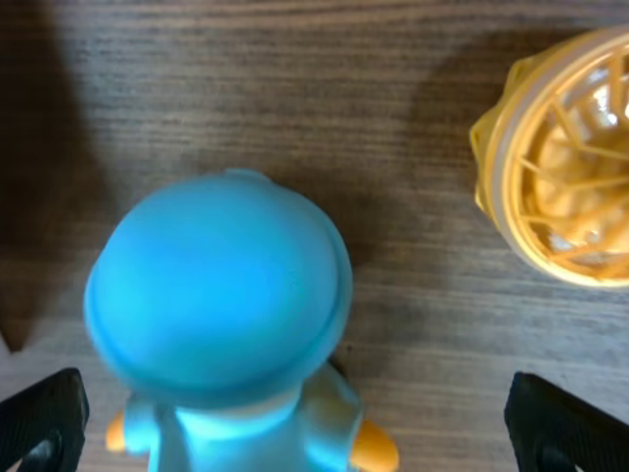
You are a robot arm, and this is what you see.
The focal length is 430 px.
- sensor-to-pixel [266, 228] distance: 7.6 centimetres.
- sensor-to-pixel [459, 354] distance: 12.7 centimetres.
- sensor-to-pixel [89, 121] distance: 10.7 centimetres.
- sensor-to-pixel [574, 304] distance: 11.9 centimetres.
- sensor-to-pixel [397, 182] distance: 10.9 centimetres.
- sensor-to-pixel [399, 83] distance: 10.1 centimetres.
- depth to pixel [311, 83]: 10.2 centimetres.
